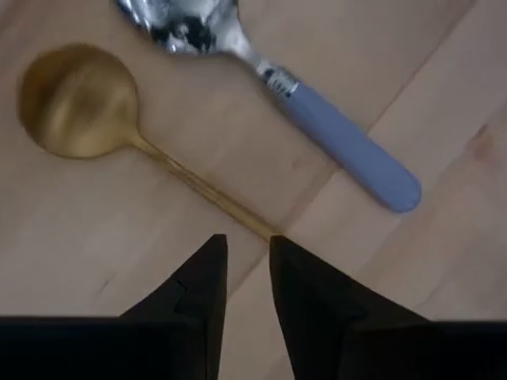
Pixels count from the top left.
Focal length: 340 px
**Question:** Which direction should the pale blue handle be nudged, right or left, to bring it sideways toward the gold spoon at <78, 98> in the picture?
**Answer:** Left.

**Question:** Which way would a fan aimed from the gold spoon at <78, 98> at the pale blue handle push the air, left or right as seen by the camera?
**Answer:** Right.

